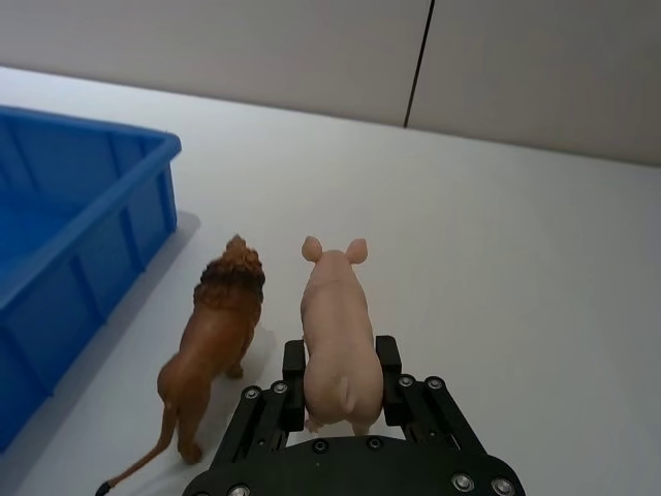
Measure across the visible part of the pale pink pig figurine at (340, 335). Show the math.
True size ~ 2.8 cm
Edge pixels: (304, 337), (373, 334)
Size in the image = sqrt((373 - 304)**2 + (337 - 334)**2) = 69 px
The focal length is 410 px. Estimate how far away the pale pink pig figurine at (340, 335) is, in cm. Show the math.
Distance = focal length * true size / size in the image = 410 * 2.8 / 69 = 16.6 cm
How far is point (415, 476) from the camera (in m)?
0.099
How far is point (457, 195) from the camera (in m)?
0.408
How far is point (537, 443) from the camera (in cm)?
21.1
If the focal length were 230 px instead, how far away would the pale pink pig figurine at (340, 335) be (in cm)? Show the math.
Distance = focal length * true size / size in the image = 230 * 2.8 / 69 = 9.3 cm
